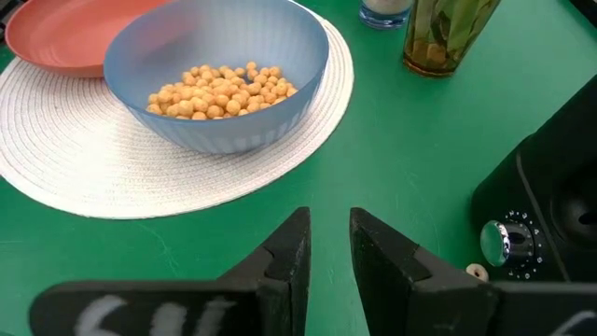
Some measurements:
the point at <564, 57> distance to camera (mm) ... 342
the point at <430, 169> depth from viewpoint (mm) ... 253
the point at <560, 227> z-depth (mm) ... 153
